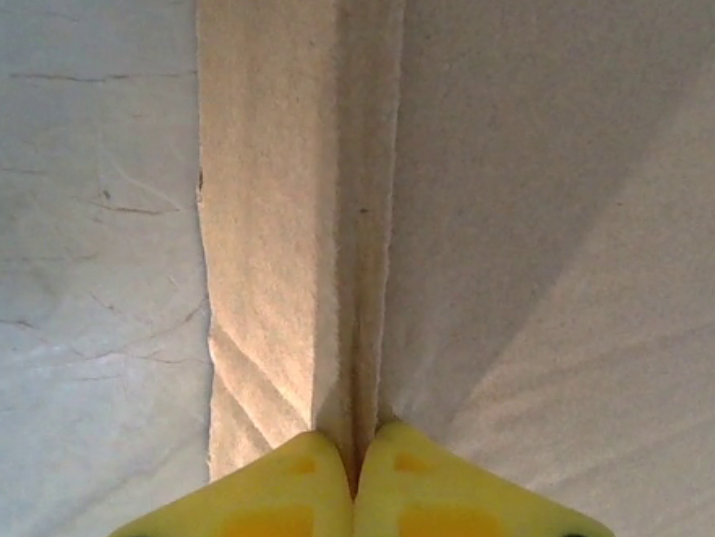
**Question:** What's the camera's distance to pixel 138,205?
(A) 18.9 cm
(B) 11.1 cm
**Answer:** (B)

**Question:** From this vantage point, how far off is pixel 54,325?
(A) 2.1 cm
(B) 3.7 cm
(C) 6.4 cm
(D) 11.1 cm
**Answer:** (D)

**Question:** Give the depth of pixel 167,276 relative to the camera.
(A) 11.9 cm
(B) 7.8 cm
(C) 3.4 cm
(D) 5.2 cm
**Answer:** (A)

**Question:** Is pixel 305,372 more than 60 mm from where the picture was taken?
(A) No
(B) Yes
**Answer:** (B)

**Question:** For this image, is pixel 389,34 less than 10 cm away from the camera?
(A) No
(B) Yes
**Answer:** (B)

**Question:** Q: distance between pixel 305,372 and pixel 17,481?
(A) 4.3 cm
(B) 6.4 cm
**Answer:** (B)

